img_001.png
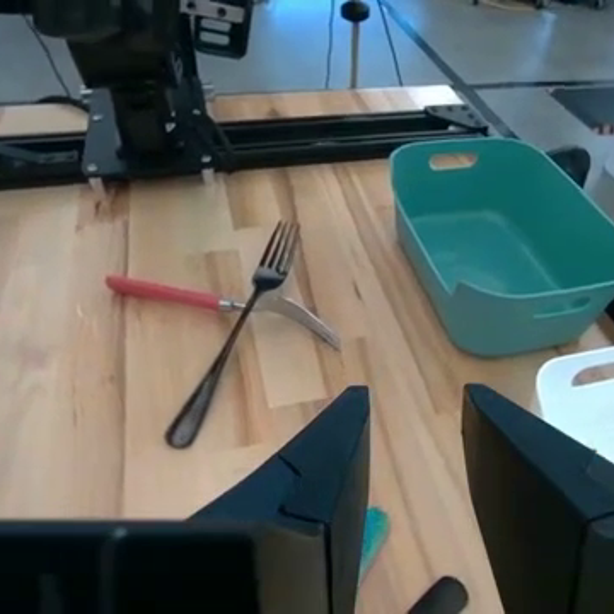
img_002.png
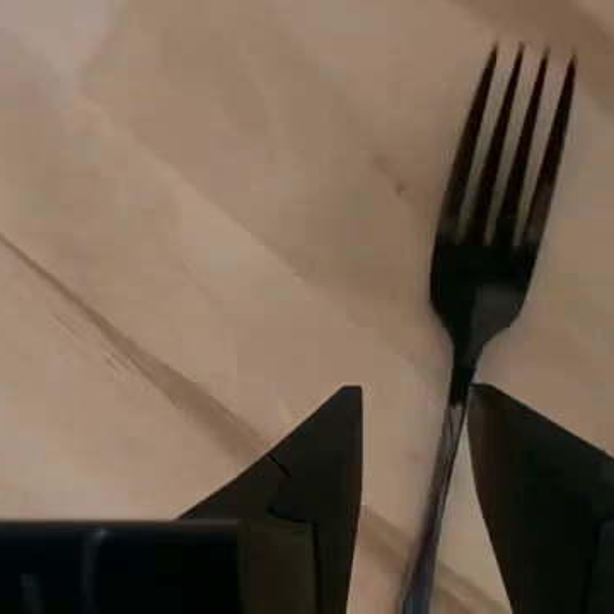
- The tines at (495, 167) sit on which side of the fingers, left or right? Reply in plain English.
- To center on the tines at (495, 167), the arm must translate right.
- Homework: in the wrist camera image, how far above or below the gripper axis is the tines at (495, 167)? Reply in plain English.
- Aligning the fingers with the tines at (495, 167), as seen in the wrist camera, takes a vertical move of 4 cm up.
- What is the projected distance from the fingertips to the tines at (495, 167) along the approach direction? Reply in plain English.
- The forward distance from the fingertips along the gripper's axis to the tines at (495, 167) is 4 cm.
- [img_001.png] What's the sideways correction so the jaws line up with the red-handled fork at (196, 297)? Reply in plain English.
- The lateral shift required before the jaws line up with the red-handled fork at (196, 297) is 14 cm left.
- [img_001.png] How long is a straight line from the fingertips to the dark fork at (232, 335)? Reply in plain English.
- Straight-line range from the fingertips to the dark fork at (232, 335): 32 cm.
